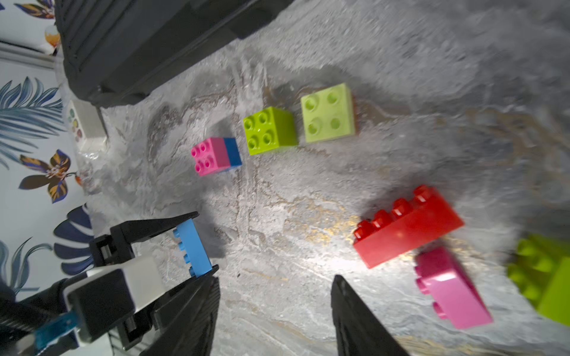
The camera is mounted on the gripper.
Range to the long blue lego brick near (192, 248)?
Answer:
about 24.5 cm
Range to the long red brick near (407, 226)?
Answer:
about 12.6 cm
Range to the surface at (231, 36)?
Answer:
about 19.9 cm
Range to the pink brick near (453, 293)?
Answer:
about 11.8 cm
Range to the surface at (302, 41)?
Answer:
about 18.0 cm
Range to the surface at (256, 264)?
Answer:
about 24.1 cm
